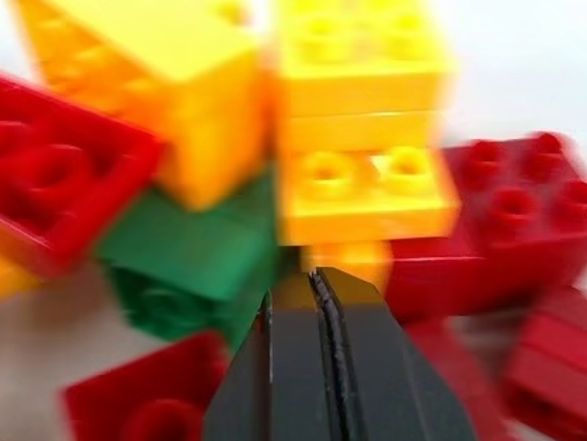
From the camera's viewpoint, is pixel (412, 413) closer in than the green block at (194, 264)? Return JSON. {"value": true}
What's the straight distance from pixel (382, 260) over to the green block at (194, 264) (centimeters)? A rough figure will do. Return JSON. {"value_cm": 4}
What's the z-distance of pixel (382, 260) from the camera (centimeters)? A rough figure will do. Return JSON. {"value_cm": 11}
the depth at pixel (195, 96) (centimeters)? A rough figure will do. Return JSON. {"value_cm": 10}
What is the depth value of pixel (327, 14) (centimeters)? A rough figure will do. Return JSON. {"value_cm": 11}
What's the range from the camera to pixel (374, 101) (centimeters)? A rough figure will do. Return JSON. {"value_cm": 10}
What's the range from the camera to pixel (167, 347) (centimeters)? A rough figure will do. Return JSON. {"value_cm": 10}
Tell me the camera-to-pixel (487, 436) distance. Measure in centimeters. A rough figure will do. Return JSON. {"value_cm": 10}
